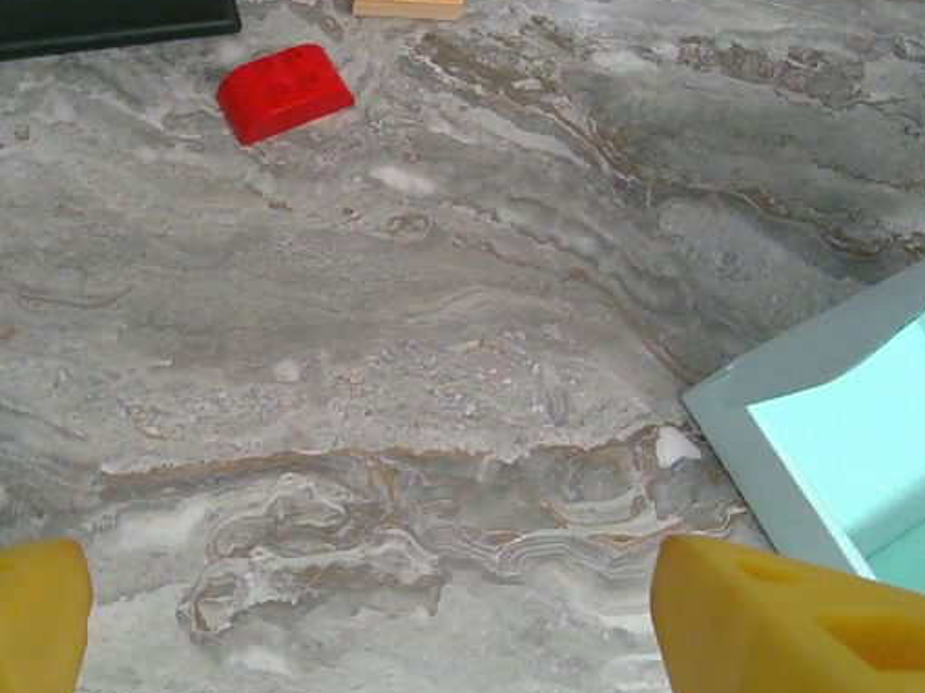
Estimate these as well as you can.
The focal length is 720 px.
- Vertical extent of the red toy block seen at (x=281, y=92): 2 centimeters.
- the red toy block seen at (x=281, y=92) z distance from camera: 35 centimeters.
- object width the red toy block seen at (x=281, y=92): 4 centimeters.
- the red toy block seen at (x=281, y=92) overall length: 6 centimeters.
